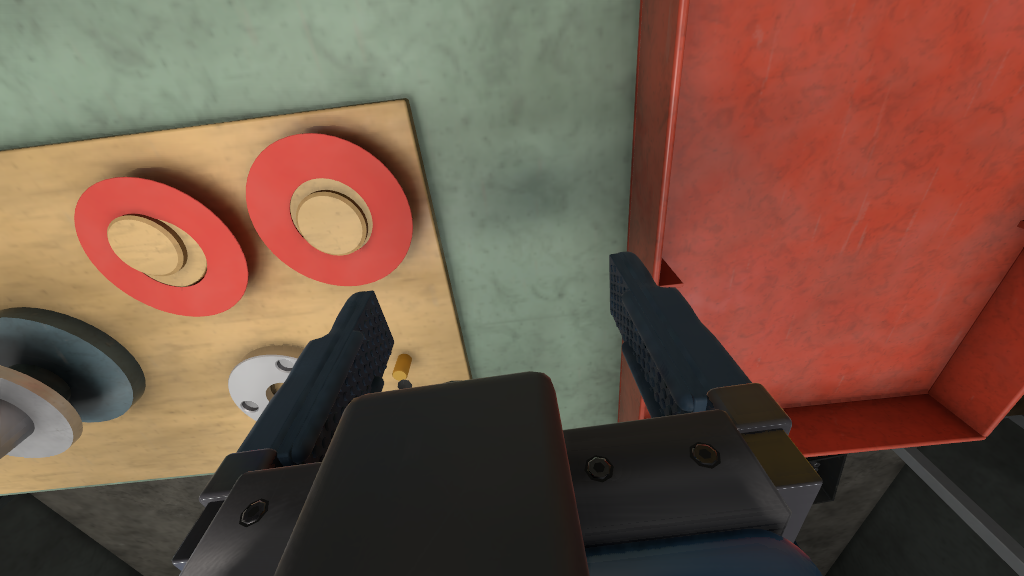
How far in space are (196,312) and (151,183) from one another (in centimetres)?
9.7

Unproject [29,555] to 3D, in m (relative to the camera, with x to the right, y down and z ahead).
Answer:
(-2.315, 1.283, 1.807)

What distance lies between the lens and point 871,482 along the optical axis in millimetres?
2033

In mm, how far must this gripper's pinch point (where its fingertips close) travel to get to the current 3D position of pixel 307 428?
83

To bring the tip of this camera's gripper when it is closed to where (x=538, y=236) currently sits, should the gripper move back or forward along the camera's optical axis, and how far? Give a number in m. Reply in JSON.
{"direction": "forward", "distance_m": 0.137}

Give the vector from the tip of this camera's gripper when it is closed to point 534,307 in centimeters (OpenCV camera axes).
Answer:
(2.7, 1.2, 17.2)

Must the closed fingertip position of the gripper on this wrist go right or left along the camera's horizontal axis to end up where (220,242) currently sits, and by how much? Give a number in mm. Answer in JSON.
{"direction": "left", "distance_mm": 188}

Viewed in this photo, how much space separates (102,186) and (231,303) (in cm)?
9.8

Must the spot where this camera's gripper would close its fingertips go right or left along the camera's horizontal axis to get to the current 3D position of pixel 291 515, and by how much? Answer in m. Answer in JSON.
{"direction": "left", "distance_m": 0.031}

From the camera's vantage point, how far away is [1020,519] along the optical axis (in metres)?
1.501

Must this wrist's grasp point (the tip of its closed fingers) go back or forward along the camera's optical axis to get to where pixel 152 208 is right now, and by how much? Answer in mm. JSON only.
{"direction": "forward", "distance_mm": 81}

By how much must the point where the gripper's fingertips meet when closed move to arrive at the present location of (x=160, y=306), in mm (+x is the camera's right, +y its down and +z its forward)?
(-251, 8, 118)

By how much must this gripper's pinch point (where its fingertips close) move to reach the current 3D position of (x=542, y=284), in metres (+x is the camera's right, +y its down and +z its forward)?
(0.033, -0.008, 0.160)

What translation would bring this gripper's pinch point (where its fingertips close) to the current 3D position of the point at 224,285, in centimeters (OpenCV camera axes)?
(-19.8, -0.7, 11.1)

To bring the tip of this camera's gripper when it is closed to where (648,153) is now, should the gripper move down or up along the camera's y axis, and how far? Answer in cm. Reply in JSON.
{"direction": "up", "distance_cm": 8.8}

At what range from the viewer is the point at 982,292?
33.2 centimetres

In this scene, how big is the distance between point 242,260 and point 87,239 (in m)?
0.096

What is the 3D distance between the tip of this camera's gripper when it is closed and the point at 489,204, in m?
0.140

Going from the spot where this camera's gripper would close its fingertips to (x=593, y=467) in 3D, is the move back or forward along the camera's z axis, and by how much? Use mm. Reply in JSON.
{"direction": "back", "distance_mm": 94}

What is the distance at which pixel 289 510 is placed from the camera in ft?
0.216
